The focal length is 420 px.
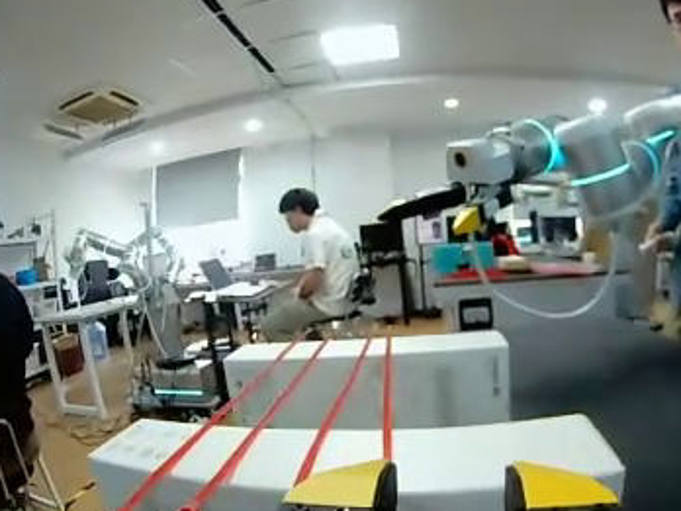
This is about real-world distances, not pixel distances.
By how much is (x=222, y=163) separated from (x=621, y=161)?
18.839 feet

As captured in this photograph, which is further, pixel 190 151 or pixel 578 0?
pixel 190 151

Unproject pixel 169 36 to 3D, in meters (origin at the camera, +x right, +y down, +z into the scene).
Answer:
(-1.385, -1.601, 2.610)

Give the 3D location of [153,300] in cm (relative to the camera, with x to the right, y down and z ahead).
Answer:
(-136.9, 28.8, 277.0)

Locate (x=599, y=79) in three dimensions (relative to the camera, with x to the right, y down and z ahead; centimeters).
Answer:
(252.1, -191.3, 338.6)

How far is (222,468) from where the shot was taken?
171mm

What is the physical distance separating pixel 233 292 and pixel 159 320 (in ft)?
2.29

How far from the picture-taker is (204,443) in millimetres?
209

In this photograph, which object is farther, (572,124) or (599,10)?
(599,10)

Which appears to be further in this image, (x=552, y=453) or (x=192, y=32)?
(x=192, y=32)

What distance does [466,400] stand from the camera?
0.35 m

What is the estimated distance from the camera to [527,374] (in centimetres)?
55.1

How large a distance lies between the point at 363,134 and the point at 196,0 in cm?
326.4

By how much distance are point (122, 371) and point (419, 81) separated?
418.4cm

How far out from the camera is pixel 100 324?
4.67 meters

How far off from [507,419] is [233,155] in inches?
228.56

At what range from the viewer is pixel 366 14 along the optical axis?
2669 mm

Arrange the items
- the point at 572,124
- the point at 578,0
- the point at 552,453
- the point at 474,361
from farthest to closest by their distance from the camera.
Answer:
the point at 578,0 → the point at 572,124 → the point at 474,361 → the point at 552,453

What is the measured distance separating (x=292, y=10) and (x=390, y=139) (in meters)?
2.79

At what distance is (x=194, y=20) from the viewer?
8.109 feet

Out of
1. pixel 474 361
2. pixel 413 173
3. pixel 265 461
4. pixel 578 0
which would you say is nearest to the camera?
pixel 265 461

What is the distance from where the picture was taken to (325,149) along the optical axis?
5.36 metres

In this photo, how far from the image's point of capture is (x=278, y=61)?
3.40 metres
